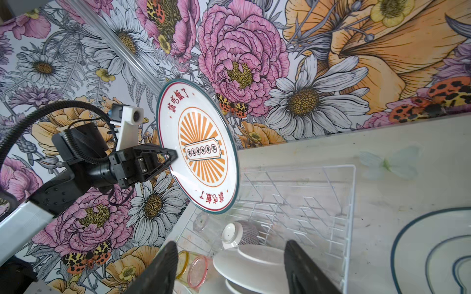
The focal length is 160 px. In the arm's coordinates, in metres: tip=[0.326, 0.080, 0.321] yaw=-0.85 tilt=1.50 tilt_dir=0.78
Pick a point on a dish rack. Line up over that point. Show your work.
Dish rack: at (298, 203)
Going straight down, the gripper lands: below the image
Offset right in the image: about -0.006 m
Offset up in the image: about 0.261 m
Image right, in the arm's axes = (cos(yaw), sin(yaw)) = (cos(-0.85), sin(-0.85)) = (0.660, -0.751)
Image up, in the arm's axes = (-sin(yaw), cos(yaw)) = (0.751, 0.660)
Move = offset right * image right + offset up * image up = -0.006 * (0.660, -0.751) + 0.261 * (0.751, 0.660) = (0.192, 0.177) m
Goal = tip + move = (0.326, 0.080) + (0.192, 0.177) = (0.518, 0.257) m
Distance to move = sqrt(0.192^2 + 0.177^2) = 0.261 m
Already lined up (within 0.02 m)? 0.261 >= 0.02, so no
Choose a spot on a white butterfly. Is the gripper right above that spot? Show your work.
White butterfly: at (399, 163)
Going straight down, the gripper lands: below the image
Offset right in the image: about 0.220 m
Offset up in the image: about 0.232 m
Image right, in the arm's axes = (cos(yaw), sin(yaw)) = (cos(-0.85), sin(-0.85)) = (0.660, -0.751)
Image up, in the arm's axes = (-sin(yaw), cos(yaw)) = (0.751, 0.660)
Move = offset right * image right + offset up * image up = 0.220 * (0.660, -0.751) + 0.232 * (0.751, 0.660) = (0.319, -0.012) m
Goal = tip + move = (0.326, 0.080) + (0.319, -0.012) = (0.645, 0.068) m
Distance to move = sqrt(0.319^2 + (-0.012)^2) = 0.319 m
Lined up (within 0.02 m)? 0.319 >= 0.02, so no
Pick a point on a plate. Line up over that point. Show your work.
Plate: at (193, 131)
Going straight down, the gripper lands: below the image
Offset right in the image: about -0.052 m
Offset up in the image: about 0.184 m
Image right, in the arm's axes = (cos(yaw), sin(yaw)) = (cos(-0.85), sin(-0.85)) = (0.660, -0.751)
Image up, in the arm's axes = (-sin(yaw), cos(yaw)) = (0.751, 0.660)
Move = offset right * image right + offset up * image up = -0.052 * (0.660, -0.751) + 0.184 * (0.751, 0.660) = (0.104, 0.160) m
Goal = tip + move = (0.326, 0.080) + (0.104, 0.160) = (0.430, 0.240) m
Distance to move = sqrt(0.104^2 + 0.160^2) = 0.191 m
Already lined up (within 0.02 m)? 0.191 >= 0.02, so no
